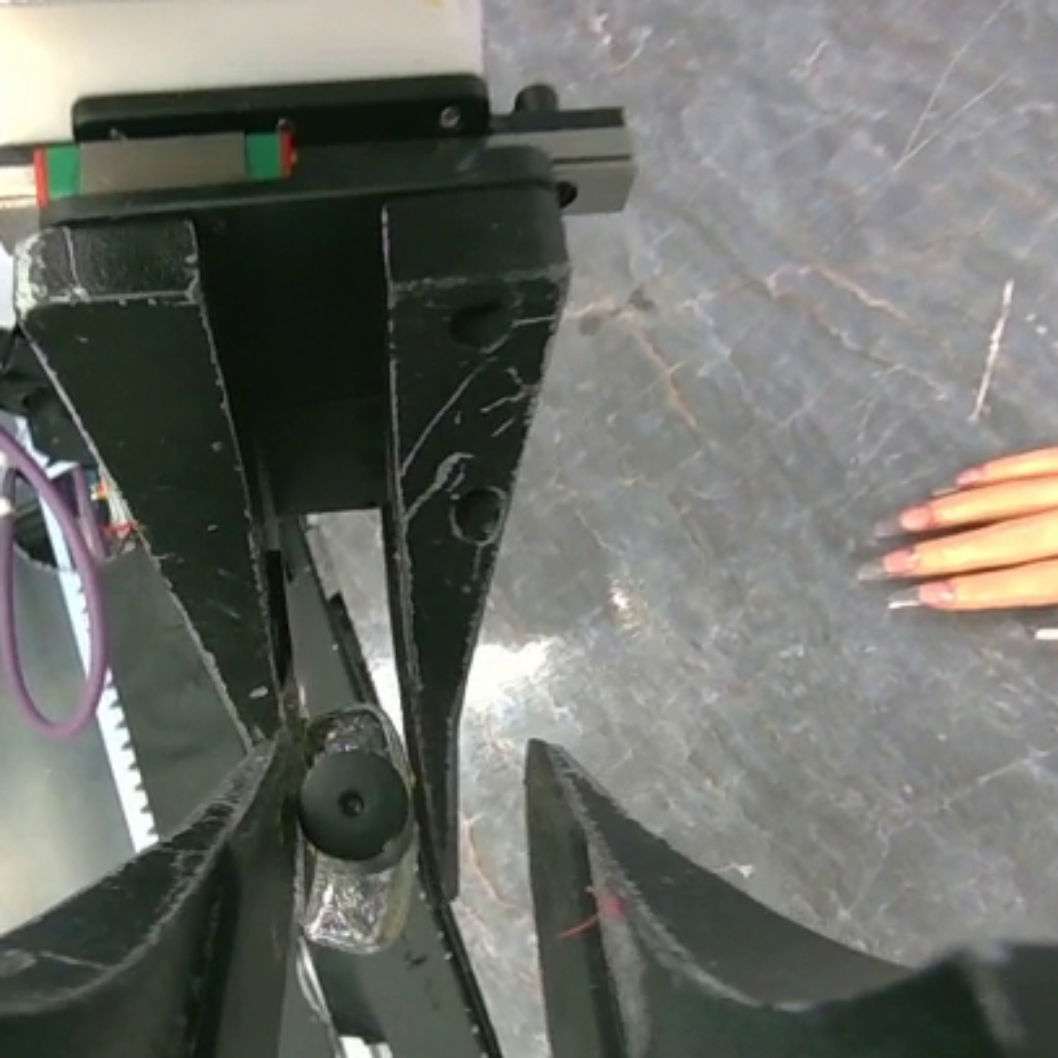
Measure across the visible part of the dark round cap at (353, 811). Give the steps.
True span ≈ 1.7 cm
Edge pixels: (353, 752), (353, 861)
Apparent span = 861 - 752 = 109 px
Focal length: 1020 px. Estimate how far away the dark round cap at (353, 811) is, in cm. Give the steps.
Distance = focal length * true span / apparent span = 1020 * 1.7 / 109 = 15.9 cm
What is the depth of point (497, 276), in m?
0.117
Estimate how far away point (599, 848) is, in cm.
10.2
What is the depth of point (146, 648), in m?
0.506
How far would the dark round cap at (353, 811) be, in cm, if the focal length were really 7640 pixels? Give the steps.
Distance = focal length * true span / apparent span = 7640 * 1.7 / 109 = 119.2 cm
